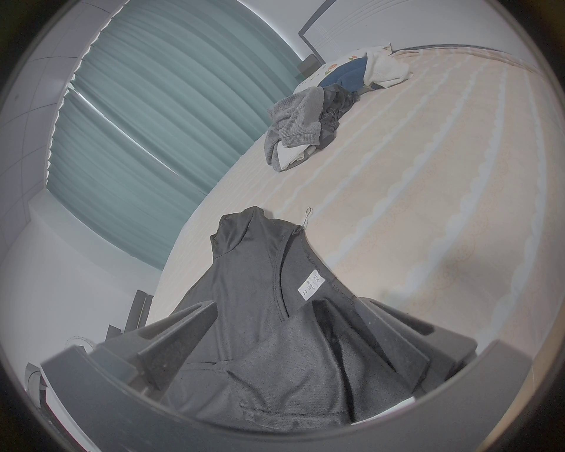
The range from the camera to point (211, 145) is 52.3 inches.
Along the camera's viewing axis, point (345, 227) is 7.0 inches out.
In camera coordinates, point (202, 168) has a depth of 56.5 inches.
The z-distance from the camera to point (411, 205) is 5.1 inches.
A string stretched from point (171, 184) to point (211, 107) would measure 35.9 inches.
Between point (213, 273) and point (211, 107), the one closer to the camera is point (213, 273).
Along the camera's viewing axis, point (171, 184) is 56.4 inches out.
